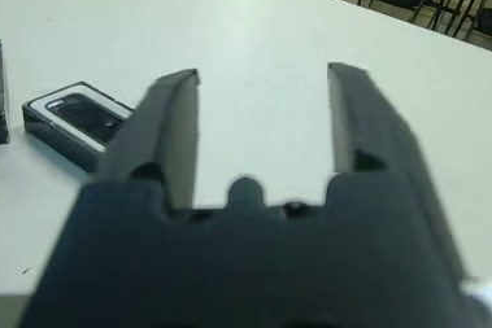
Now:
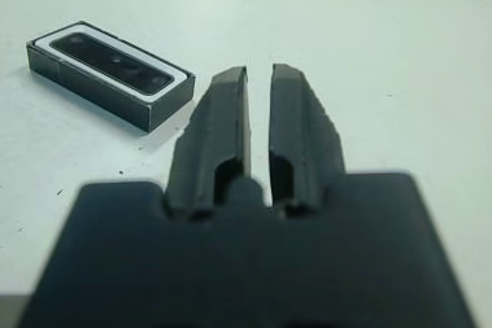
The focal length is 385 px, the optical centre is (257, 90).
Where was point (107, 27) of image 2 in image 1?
[105, 88]
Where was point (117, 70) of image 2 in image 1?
[105, 134]
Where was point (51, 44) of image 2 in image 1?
[46, 106]
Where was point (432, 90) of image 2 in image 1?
[445, 159]
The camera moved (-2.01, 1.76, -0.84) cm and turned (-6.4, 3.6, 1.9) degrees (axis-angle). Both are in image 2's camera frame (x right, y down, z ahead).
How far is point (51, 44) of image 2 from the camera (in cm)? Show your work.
Same point in image 1: (46, 106)
Lens distortion: small
Without the rotation = (46, 106) rotated by (6.4, -3.6, -1.9) degrees = (13, 70)
Disparity in x = 13 - 51 = -38 px
Pixels from centre = 13 - 257 = -244 px
Depth = (focal length * move right - pixels from centre * move ahead) / disparity = (385 * (-2.01) - (-244) * (-0.84)) / (-38) = (-773.85 - 204.96) / (-38) = -978.81 / (-38) = 25.8 cm
